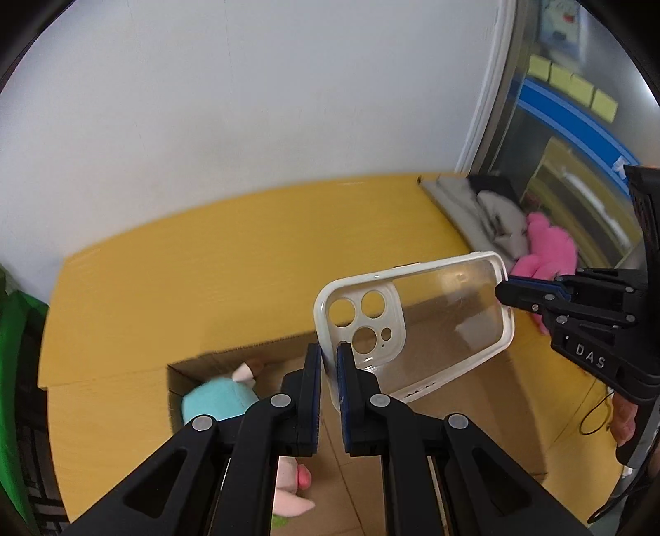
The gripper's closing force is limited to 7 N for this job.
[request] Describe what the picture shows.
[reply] A clear phone case with a pale rim is held up by a black gripper above an open cardboard box with soft toys in it, on a yellow tabletop.
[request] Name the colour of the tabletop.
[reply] The tabletop is yellow.
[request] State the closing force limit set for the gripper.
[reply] 7 N.
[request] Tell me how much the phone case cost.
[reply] Can't tell from the photo.
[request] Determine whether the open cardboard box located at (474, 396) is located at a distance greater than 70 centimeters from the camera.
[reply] no
